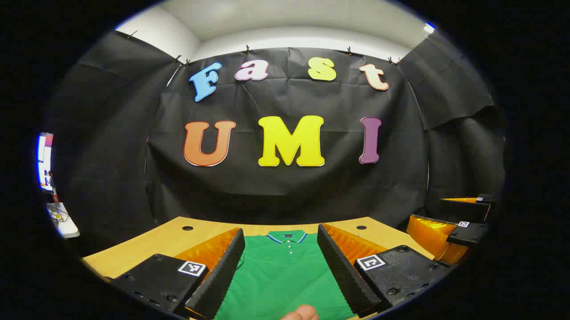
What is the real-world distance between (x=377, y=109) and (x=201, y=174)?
1095 mm

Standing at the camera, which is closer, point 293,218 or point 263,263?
point 263,263

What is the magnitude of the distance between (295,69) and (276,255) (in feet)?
3.46

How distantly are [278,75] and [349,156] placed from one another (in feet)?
2.19

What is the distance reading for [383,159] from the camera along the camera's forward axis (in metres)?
0.70

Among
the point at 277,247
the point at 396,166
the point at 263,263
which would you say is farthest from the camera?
the point at 396,166

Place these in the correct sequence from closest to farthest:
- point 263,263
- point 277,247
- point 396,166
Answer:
point 263,263
point 277,247
point 396,166

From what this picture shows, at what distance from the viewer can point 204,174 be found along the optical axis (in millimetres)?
668

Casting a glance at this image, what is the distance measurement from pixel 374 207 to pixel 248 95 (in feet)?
3.41

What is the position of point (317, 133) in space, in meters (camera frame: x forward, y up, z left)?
(0.696, 0.164, -0.169)

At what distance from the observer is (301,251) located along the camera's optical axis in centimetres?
39.1

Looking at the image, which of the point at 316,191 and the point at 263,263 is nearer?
the point at 263,263

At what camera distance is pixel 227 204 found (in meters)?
0.67

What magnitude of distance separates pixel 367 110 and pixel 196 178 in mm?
1053

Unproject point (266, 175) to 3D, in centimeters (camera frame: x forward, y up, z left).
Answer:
(69.1, -7.4, 8.7)

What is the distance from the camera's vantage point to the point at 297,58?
0.70 metres

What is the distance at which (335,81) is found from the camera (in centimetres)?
70.4

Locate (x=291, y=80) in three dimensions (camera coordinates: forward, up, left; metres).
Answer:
(0.703, 0.540, -0.039)

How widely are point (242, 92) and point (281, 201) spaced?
710mm

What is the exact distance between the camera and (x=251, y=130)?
708mm

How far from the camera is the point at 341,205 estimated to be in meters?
0.69

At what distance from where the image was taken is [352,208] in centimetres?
68.7
